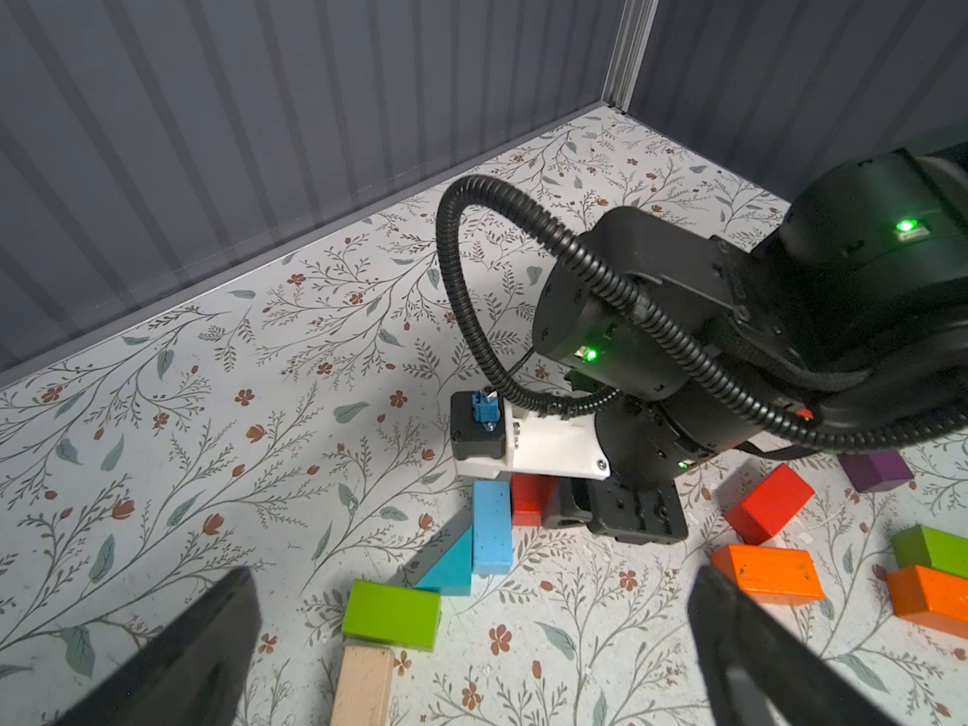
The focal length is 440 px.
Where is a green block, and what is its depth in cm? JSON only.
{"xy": [395, 615], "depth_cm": 28.3}
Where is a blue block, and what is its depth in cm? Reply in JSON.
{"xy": [491, 493], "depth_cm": 33.3}
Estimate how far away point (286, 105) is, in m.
0.47
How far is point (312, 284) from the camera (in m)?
0.49
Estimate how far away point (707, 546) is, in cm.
34.5
